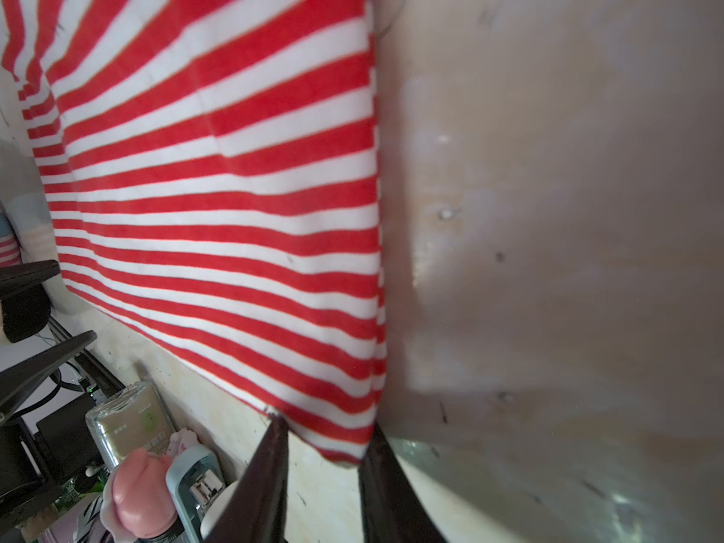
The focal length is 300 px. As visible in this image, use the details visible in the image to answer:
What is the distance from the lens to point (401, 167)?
2.40 inches

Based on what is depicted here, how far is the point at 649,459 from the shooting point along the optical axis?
0.062 metres

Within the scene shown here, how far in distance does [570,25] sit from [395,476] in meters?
0.081

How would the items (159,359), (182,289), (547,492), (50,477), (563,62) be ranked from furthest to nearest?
(50,477) → (159,359) → (182,289) → (547,492) → (563,62)

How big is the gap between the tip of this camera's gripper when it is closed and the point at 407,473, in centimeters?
3.0

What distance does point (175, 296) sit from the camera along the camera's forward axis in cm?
10.8

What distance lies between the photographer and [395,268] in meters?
0.072

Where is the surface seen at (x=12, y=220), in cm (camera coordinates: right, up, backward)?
(-45.4, 6.2, -33.5)

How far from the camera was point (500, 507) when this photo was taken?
0.277ft

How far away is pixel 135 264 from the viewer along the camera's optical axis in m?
0.114

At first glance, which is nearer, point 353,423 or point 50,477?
point 353,423

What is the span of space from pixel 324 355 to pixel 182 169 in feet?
0.201

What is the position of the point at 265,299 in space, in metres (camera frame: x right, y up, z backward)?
(-0.029, -0.008, -0.087)

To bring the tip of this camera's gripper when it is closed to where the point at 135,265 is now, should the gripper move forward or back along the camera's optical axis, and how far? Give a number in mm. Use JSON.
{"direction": "forward", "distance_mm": 19}

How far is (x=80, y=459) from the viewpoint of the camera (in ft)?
0.955

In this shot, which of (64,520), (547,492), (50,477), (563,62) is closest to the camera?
(563,62)

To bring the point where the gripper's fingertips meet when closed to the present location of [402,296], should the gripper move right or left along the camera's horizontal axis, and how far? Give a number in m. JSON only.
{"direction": "right", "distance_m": 0.023}

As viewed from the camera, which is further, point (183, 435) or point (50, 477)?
point (50, 477)

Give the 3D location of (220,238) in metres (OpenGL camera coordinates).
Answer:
(-0.042, 0.009, -0.084)

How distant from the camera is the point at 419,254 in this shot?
6.8 centimetres

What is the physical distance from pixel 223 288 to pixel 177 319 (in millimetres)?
39

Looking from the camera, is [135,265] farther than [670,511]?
Yes

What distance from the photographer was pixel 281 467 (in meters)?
0.079

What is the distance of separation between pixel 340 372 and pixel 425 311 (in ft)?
0.090

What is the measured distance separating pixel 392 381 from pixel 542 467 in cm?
3.5

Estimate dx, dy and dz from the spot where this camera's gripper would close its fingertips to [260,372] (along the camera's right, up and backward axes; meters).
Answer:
(-0.021, 0.015, -0.005)

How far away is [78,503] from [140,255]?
867 millimetres
